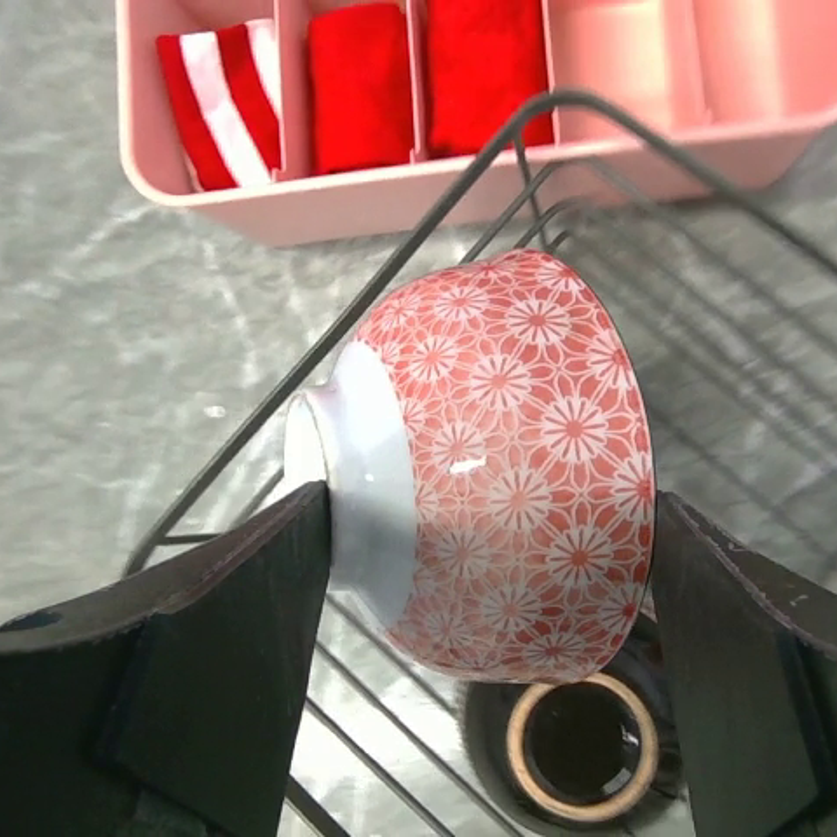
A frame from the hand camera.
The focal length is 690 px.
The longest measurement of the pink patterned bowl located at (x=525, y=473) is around 9.3 cm.
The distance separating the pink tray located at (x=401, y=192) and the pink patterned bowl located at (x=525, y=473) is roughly 20.0 cm.
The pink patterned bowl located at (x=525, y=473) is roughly 6.6 cm across.
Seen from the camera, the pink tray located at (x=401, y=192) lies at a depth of 29.0 cm.
